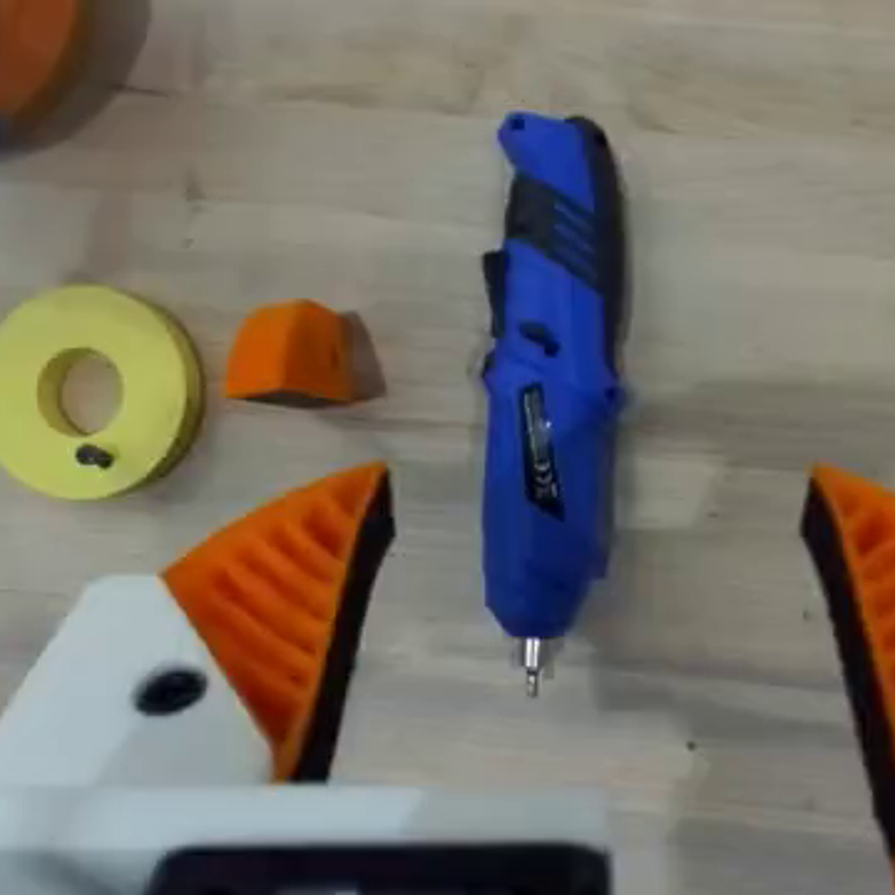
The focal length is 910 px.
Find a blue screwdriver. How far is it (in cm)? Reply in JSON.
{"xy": [555, 269], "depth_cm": 34.8}
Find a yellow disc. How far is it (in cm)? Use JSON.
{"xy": [70, 321], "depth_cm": 37.7}
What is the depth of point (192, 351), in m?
0.39
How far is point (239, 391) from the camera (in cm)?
29.9
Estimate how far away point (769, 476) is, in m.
0.38
